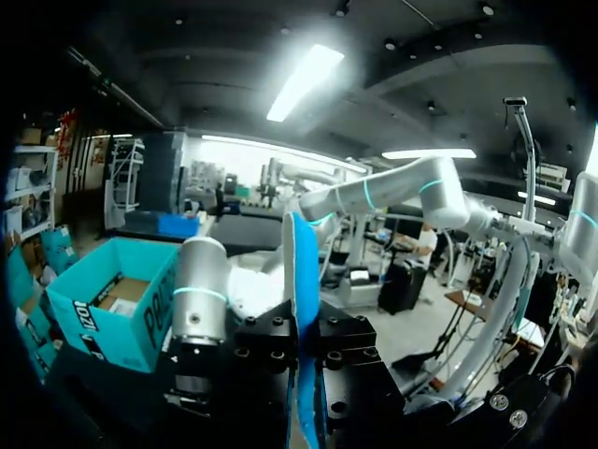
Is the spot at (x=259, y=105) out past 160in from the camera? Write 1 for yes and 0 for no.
0
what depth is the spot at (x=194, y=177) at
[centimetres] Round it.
It's about 381cm away.
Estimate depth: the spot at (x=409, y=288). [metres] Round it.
It's roughly 1.90m from the lens.
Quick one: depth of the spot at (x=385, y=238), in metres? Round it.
The camera is 2.31m from the spot at (x=385, y=238).
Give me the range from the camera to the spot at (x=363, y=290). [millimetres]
About 1961mm.
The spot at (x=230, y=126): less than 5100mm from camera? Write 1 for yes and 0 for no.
1
